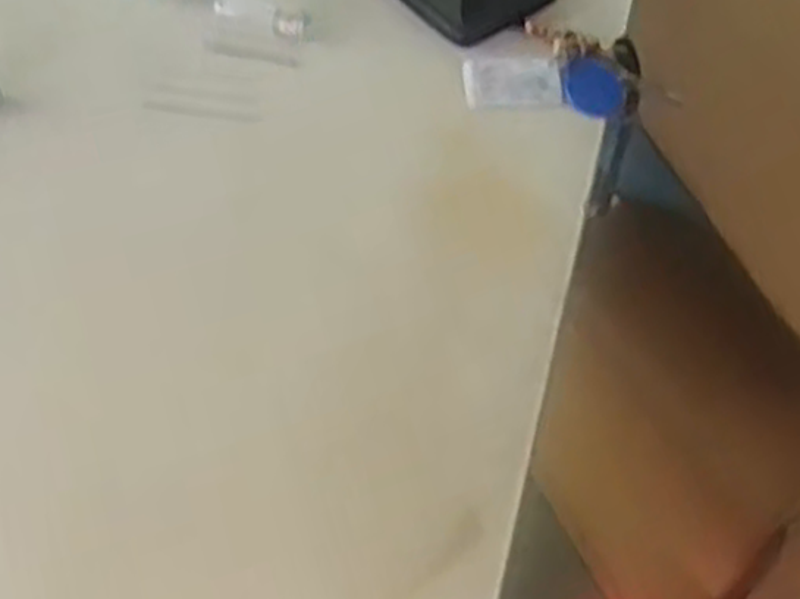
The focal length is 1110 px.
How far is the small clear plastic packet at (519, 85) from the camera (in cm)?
57.2
